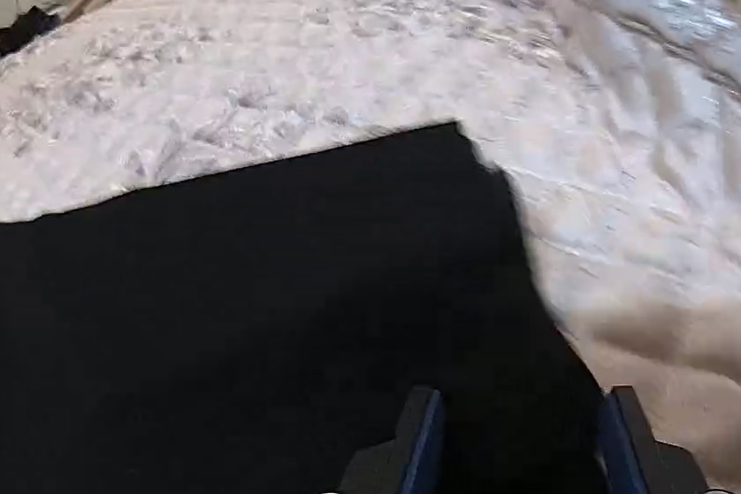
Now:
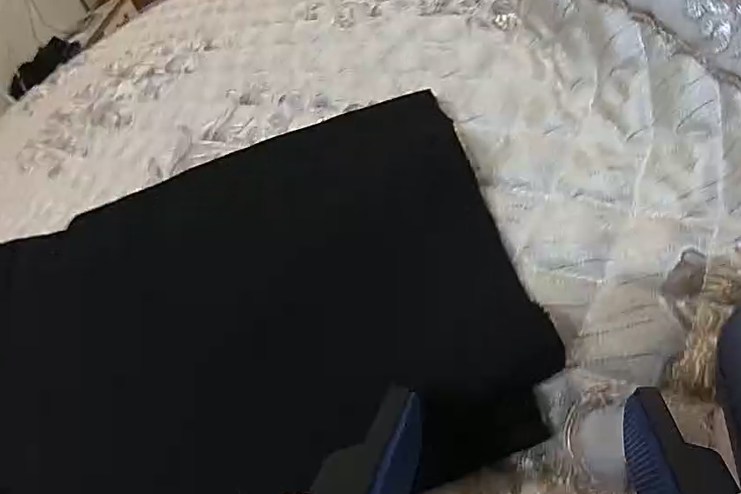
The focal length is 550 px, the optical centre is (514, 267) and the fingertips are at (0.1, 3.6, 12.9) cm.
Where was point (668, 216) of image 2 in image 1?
[734, 297]
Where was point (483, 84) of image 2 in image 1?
[524, 123]
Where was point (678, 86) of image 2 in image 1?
out of view
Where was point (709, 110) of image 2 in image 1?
out of view
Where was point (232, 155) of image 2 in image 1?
[241, 170]
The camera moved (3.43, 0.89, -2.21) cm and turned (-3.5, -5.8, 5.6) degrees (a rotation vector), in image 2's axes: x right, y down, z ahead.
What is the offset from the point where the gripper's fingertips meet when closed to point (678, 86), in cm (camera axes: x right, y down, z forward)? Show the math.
In image 1: out of view, so can't triangulate
Depth by eye ≈ 18.6 cm
Right of the camera ≈ 6.0 cm
Down from the camera ≈ -6.6 cm
Offset = (right, down, depth) − fingertips = (6.0, -6.6, 18.6) − (0.1, 3.6, 12.9) = (5.9, -10.2, 5.7) cm
Is that point where the fingertips would close? no
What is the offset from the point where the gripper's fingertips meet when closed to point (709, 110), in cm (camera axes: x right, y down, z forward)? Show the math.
In image 1: out of view, so can't triangulate
Depth by eye ≈ 17.9 cm
Right of the camera ≈ 6.8 cm
Down from the camera ≈ -5.5 cm
Offset = (right, down, depth) − fingertips = (6.8, -5.5, 17.9) − (0.1, 3.6, 12.9) = (6.7, -9.1, 5.0) cm
Is that point where the fingertips would close? no
